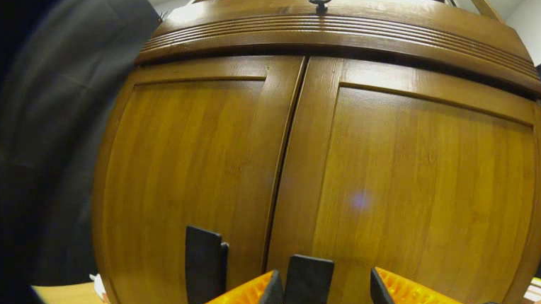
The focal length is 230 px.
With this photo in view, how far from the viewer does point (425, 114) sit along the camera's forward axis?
6.33 inches

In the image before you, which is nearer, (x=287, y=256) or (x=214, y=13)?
(x=287, y=256)

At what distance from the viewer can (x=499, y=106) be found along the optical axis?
13.2 cm

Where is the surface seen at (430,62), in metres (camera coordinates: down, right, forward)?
(-0.106, 0.149, 0.167)

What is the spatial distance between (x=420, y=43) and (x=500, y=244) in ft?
0.80

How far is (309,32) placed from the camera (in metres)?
0.21

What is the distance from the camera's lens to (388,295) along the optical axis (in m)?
0.09

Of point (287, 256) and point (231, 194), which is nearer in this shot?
point (287, 256)

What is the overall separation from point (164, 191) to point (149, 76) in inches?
7.44

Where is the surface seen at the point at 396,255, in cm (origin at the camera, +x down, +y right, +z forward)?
(9.5, 9.7, 14.3)

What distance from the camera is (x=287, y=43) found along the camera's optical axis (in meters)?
0.21

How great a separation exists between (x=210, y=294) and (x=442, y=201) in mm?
217

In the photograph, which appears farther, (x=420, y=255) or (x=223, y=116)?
(x=223, y=116)

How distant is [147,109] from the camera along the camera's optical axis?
27.3 centimetres

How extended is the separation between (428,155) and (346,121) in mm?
77

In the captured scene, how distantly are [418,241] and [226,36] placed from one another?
0.32 meters

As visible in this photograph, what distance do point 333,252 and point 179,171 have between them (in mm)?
179

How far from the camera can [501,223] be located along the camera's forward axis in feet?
0.36

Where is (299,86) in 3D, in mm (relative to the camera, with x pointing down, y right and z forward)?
(-72, 26, 210)

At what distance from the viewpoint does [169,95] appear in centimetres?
26.4

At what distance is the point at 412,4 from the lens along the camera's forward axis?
0.633ft
